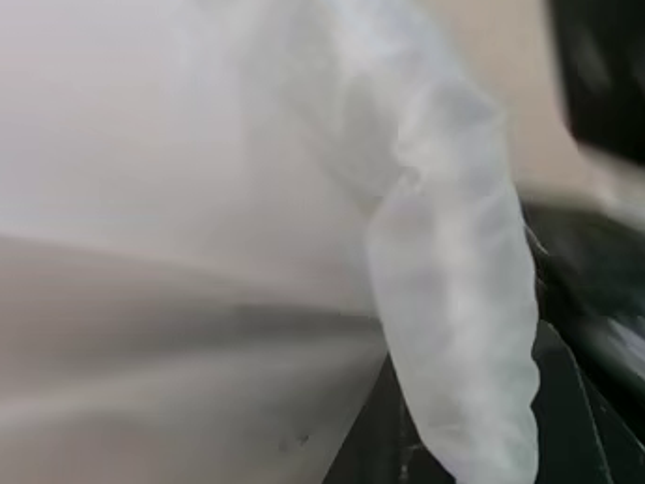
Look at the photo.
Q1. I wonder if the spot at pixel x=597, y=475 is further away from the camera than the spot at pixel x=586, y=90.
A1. no

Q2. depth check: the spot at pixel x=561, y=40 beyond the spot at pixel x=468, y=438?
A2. yes

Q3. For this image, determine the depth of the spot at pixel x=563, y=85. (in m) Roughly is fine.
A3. roughly 0.11 metres

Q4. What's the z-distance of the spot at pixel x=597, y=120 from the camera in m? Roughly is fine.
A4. roughly 0.10 metres

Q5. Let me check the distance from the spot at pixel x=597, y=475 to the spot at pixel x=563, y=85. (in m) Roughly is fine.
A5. roughly 0.07 metres

